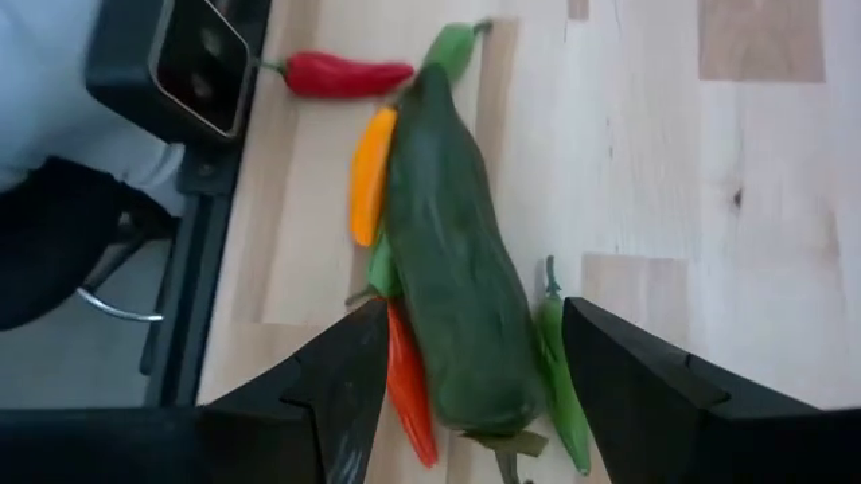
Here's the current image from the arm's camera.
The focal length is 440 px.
Q: Suppose the gripper picks items starting from the bottom of the frame and working up. Which of the orange chili at (408, 389) or the red chili at (324, 75) does it pick first?
a) the red chili
b) the orange chili
A: b
Q: If a wipe transition reveals the image starting from the right edge, is the gripper revealed before or after the red chili at (324, 75)?
a) after
b) before
A: b
